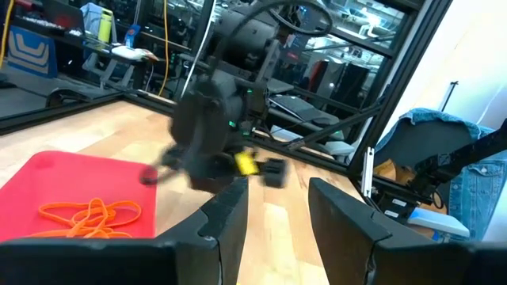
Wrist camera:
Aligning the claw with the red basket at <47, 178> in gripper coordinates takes 25 cm to the left and 8 cm down.
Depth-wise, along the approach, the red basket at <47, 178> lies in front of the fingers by 16 cm.
